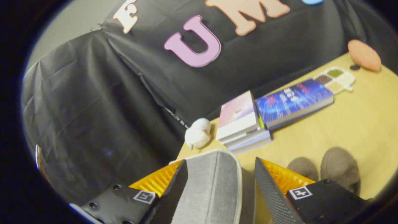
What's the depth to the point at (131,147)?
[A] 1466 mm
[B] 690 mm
[B] 690 mm

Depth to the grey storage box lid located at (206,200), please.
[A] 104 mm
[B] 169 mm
[B] 169 mm

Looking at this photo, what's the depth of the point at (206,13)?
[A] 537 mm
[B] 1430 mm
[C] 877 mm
[A] 537 mm

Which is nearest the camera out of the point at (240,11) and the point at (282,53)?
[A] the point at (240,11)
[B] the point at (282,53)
[A] the point at (240,11)

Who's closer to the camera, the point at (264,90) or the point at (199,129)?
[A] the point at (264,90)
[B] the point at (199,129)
[B] the point at (199,129)

